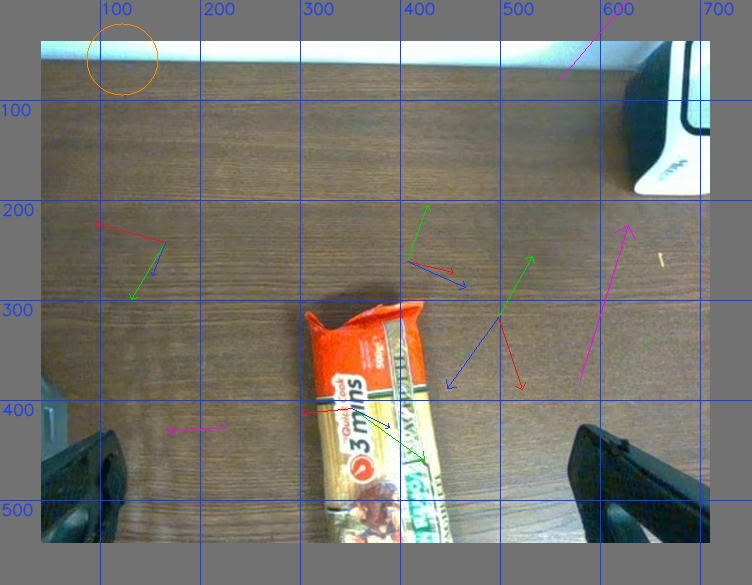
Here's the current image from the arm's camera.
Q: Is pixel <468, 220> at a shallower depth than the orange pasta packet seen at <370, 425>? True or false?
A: False
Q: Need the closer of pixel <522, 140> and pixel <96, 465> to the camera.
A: Pixel <96, 465>
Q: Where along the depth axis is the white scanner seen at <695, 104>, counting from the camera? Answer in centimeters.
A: 38.7 centimeters
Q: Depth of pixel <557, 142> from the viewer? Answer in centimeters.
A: 44.6 centimeters
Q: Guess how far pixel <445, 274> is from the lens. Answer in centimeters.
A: 39.7 centimeters
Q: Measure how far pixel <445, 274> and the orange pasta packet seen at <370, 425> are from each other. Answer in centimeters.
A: 14.8 centimeters
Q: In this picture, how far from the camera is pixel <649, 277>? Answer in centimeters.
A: 42.1 centimeters
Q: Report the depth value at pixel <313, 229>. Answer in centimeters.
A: 39.3 centimeters
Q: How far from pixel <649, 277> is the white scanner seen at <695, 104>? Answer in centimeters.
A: 14.7 centimeters
